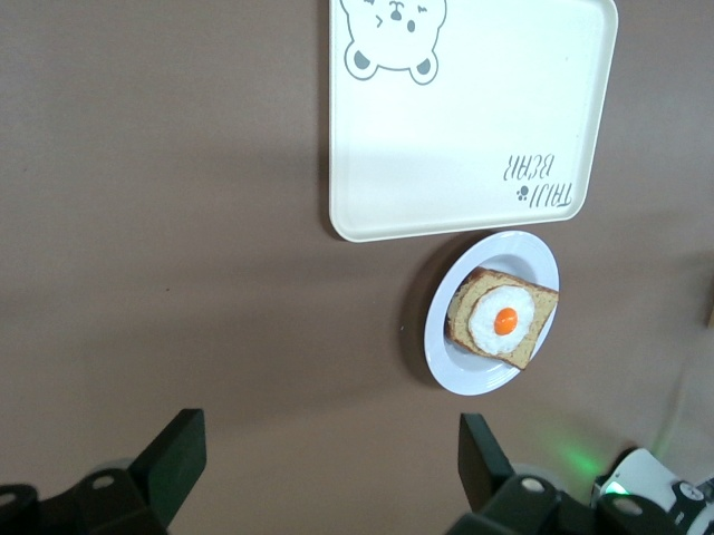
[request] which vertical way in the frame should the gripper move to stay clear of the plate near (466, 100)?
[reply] Down
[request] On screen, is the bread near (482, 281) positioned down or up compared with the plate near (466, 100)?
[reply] Down
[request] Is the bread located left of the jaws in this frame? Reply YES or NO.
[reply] NO
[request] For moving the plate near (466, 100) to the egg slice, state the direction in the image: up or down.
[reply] Down
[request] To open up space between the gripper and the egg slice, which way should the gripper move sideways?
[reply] Left
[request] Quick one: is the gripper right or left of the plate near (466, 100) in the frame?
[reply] Left
